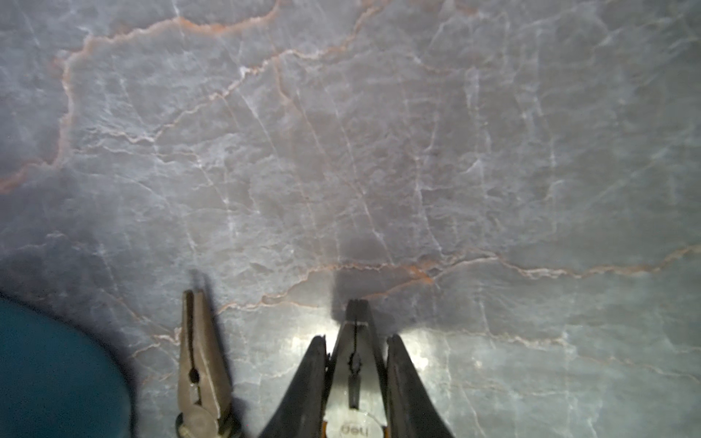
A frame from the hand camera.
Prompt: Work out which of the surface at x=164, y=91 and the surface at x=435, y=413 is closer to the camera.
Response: the surface at x=435, y=413

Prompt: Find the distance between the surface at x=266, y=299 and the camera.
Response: 110 millimeters

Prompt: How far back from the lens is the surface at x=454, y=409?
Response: 105 millimeters

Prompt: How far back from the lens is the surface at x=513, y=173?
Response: 84 millimeters

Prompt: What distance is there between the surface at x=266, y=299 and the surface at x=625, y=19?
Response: 153 millimeters

